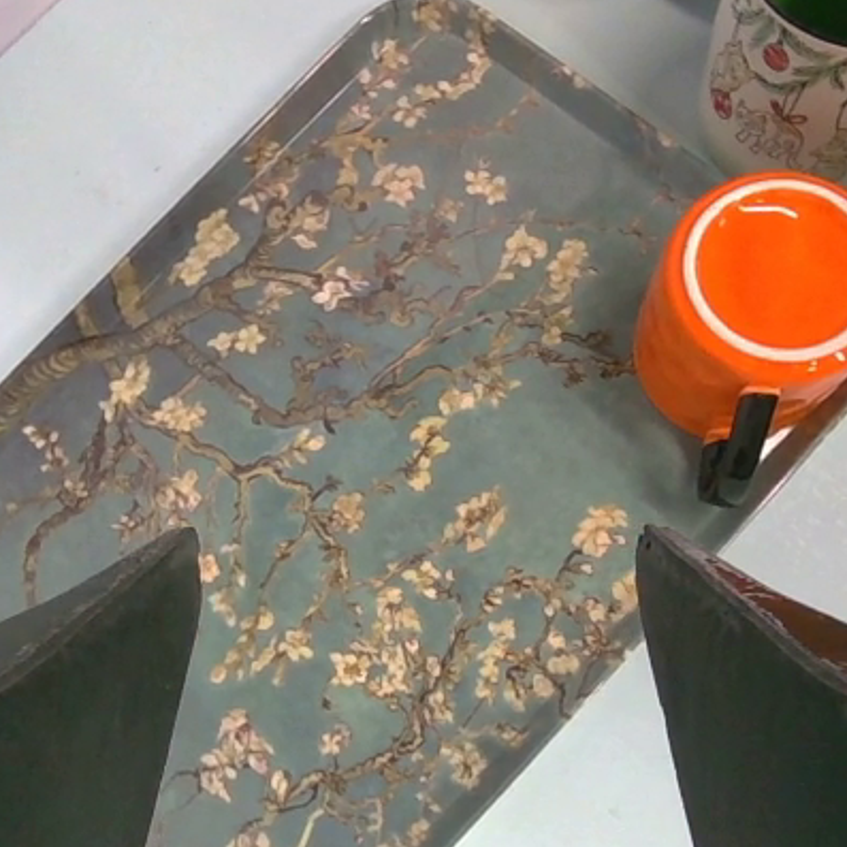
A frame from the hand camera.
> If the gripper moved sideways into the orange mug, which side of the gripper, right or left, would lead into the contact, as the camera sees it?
right
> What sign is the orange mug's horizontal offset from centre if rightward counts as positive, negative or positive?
positive
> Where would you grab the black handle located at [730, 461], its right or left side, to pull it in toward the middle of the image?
left
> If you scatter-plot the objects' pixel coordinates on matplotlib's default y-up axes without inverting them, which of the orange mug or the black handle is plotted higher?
the black handle
